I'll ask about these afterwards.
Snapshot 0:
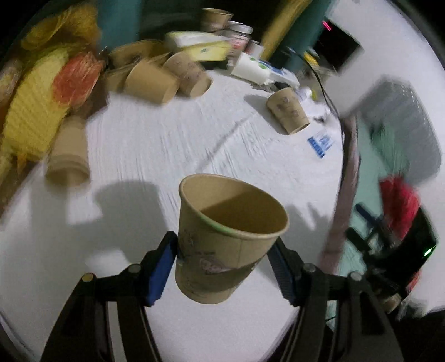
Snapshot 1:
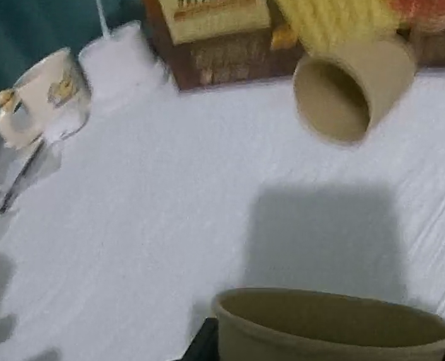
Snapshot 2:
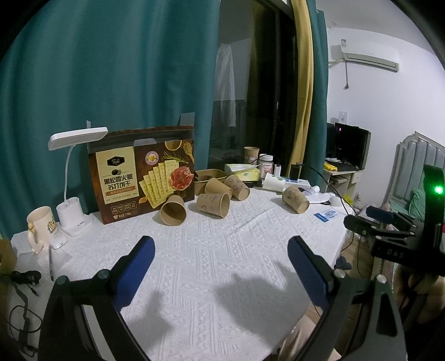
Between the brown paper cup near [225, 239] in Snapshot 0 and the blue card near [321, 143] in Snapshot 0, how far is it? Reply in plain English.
Estimated: 41.4 centimetres.
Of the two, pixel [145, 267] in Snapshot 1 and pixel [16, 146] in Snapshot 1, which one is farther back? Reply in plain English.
That's pixel [16, 146] in Snapshot 1.
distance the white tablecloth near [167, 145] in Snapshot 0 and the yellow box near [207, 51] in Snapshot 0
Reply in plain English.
~24.1 centimetres
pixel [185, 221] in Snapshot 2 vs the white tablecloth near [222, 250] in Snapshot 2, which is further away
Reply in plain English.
Pixel [185, 221] in Snapshot 2 is further away.
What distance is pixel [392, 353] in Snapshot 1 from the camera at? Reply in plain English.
Its depth is about 6.8 centimetres.
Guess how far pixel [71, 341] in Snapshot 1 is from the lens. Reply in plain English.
I'd estimate 24.3 centimetres.
